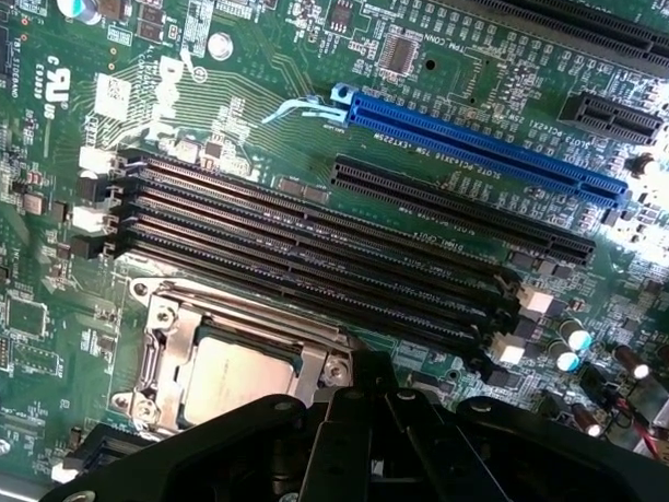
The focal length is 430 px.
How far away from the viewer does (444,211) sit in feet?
0.457

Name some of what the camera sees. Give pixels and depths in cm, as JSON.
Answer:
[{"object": "socket", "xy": [160, 350], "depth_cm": 17.1}]

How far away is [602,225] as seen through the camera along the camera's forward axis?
0.484ft

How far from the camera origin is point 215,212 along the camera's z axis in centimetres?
15.0

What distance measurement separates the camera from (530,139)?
0.140 metres

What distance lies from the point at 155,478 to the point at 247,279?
86 mm

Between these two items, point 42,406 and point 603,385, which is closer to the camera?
point 603,385

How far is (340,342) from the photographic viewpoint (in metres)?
0.165

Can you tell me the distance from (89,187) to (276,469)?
0.337 feet

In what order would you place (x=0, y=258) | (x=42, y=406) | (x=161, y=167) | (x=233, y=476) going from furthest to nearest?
(x=42, y=406) > (x=0, y=258) > (x=161, y=167) > (x=233, y=476)

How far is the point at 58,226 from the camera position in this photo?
0.162 meters

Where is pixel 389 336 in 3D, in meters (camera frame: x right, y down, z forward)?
(0.021, 0.033, 0.166)

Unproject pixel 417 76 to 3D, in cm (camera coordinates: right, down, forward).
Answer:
(2.6, -5.6, 13.7)

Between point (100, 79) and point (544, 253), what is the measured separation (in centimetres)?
16.0

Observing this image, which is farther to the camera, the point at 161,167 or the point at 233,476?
the point at 161,167

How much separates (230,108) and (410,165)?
2.50 inches

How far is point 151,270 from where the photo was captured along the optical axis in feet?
0.543

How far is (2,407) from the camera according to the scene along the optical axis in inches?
7.54
